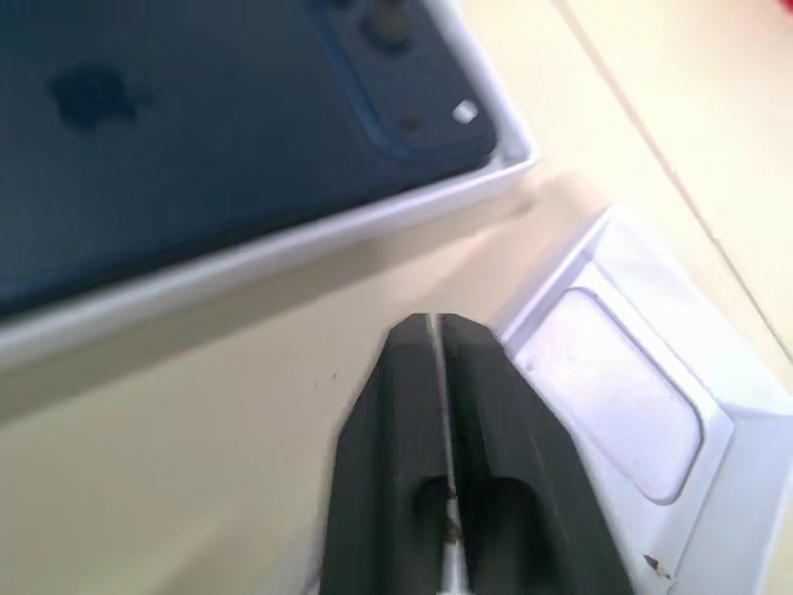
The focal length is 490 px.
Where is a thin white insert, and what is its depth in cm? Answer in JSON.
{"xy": [644, 410], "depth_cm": 16.7}
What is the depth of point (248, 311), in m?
0.126
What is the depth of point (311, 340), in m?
0.131
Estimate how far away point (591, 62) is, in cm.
23.6
